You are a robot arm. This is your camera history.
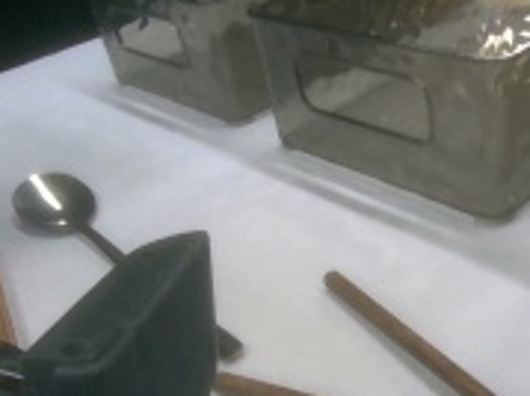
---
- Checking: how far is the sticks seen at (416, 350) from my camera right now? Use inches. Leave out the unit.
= 8.4
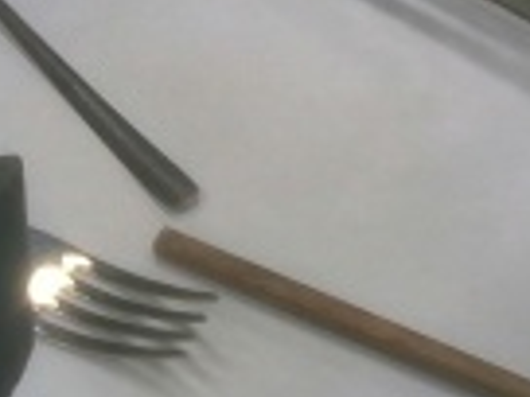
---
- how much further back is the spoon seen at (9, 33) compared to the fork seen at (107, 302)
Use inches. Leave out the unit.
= 2.8
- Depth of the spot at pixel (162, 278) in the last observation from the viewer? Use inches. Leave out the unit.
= 7.9
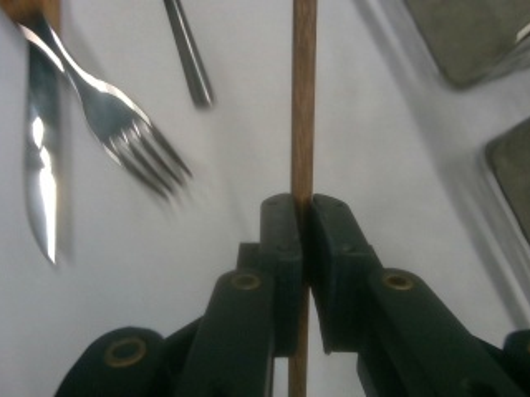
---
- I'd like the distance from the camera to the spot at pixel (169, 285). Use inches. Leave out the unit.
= 6.1
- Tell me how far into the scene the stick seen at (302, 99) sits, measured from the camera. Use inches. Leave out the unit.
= 3.3
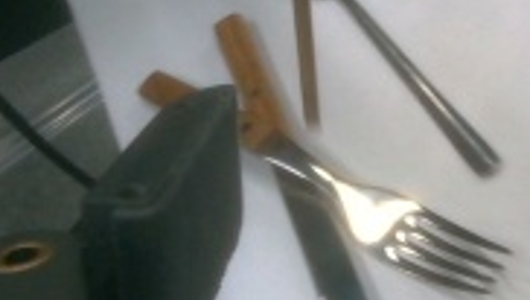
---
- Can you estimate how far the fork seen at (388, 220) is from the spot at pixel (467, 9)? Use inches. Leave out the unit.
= 4.2
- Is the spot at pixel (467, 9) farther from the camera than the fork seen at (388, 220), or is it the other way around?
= spot at pixel (467, 9)
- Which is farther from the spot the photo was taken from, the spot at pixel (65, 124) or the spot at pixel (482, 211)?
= spot at pixel (65, 124)
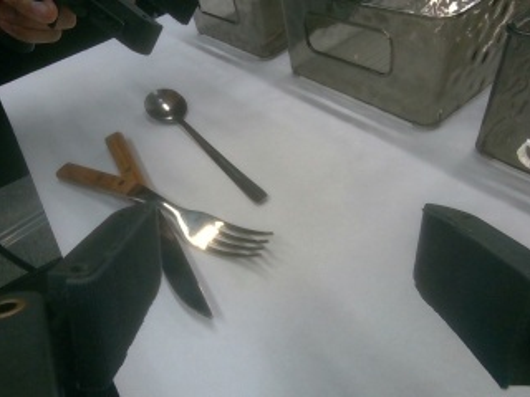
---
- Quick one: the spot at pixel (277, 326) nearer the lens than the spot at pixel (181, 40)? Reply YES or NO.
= YES
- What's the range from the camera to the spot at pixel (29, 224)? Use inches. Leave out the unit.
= 50.0
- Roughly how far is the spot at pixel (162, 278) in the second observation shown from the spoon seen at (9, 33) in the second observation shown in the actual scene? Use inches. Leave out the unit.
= 4.4
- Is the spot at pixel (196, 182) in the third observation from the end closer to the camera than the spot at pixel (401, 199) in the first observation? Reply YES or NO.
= YES
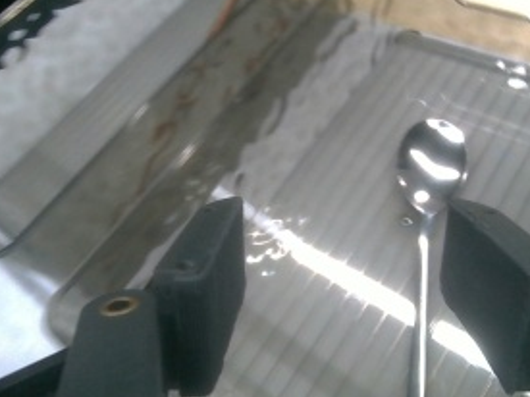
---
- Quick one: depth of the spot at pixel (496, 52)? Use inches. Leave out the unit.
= 9.7
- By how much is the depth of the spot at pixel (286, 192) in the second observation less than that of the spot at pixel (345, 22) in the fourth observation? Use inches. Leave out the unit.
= 3.2
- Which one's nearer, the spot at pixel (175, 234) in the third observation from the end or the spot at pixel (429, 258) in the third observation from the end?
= spot at pixel (175, 234) in the third observation from the end
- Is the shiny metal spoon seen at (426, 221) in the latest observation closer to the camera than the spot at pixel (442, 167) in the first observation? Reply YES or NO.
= YES
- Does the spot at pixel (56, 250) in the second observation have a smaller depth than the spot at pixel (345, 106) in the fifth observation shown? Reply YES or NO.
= YES
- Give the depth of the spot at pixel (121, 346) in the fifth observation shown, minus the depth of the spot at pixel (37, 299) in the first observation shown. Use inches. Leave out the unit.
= -8.7
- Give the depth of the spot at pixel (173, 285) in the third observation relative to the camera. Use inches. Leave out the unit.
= 6.1
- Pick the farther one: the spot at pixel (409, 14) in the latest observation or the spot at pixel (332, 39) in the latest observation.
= spot at pixel (409, 14) in the latest observation
